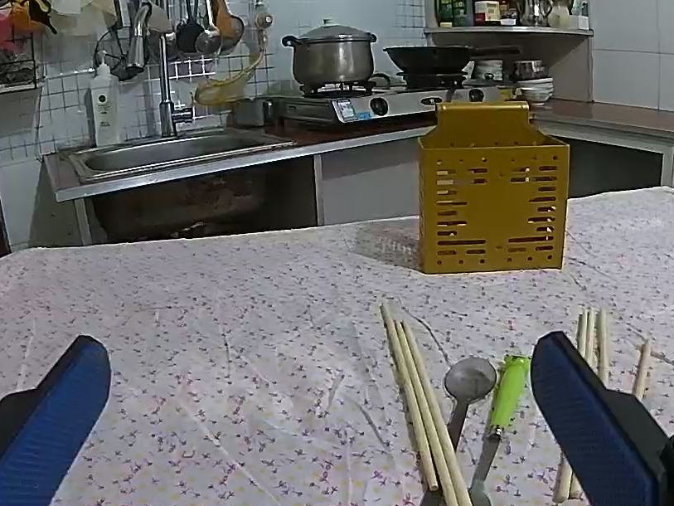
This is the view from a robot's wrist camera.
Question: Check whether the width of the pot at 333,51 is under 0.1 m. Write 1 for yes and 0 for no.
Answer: 0

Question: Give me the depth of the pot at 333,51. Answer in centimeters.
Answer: 146.2 cm

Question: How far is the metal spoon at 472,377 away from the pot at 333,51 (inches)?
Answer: 49.5 in

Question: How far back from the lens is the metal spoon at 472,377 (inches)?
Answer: 13.2 in

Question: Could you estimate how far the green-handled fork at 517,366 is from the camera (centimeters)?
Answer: 32.7 cm

